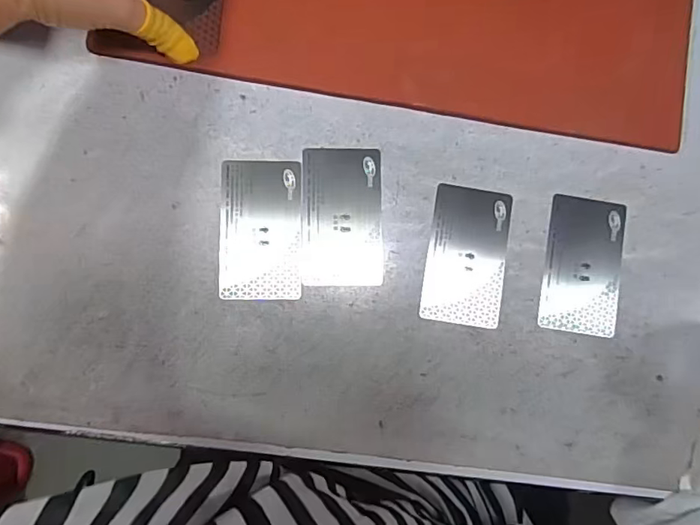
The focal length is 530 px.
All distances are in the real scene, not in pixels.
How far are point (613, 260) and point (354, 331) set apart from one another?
0.176 metres

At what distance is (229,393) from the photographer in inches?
12.74

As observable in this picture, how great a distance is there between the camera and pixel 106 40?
1.080ft

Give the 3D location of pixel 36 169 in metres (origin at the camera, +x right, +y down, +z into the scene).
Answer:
(-0.195, -0.058, 0.327)

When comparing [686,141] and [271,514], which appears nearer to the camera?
[271,514]

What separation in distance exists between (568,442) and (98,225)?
32.5cm

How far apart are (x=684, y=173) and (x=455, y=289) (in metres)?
0.175

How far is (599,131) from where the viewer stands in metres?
0.352

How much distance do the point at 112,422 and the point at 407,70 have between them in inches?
11.39

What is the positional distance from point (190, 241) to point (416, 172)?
0.150 metres

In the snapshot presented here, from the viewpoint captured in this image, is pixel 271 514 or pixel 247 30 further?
pixel 247 30

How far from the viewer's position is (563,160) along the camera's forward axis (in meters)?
0.348

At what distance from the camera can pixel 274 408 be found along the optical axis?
1.065 feet

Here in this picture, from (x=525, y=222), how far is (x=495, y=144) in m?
0.055

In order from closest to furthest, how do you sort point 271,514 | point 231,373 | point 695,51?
1. point 271,514
2. point 231,373
3. point 695,51

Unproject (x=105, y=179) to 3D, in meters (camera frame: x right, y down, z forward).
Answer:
(-0.154, -0.052, 0.332)

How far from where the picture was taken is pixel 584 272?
0.343 metres

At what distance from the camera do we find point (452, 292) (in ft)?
1.109

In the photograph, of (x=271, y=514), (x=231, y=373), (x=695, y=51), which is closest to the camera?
(x=271, y=514)

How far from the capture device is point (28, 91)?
330 mm

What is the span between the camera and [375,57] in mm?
348

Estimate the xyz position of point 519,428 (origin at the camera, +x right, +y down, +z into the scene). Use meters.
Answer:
(0.107, 0.105, 0.332)
